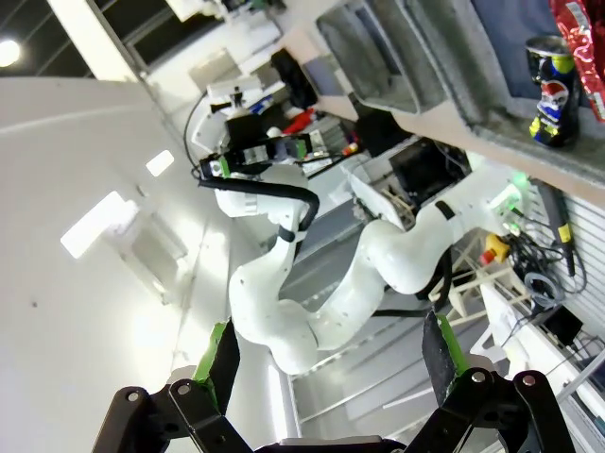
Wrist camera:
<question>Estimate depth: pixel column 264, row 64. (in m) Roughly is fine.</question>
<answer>The camera is 5.12 metres from pixel column 264, row 64.</answer>
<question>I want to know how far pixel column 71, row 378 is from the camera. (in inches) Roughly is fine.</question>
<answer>Looks like 54 inches.</answer>
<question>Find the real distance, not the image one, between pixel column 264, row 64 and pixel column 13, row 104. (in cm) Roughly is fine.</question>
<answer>About 404 centimetres.</answer>
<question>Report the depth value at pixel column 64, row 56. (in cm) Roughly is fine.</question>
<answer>Approximately 439 centimetres.</answer>
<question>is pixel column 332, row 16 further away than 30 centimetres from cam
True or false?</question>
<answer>true</answer>
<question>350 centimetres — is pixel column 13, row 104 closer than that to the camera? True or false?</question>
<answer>true</answer>
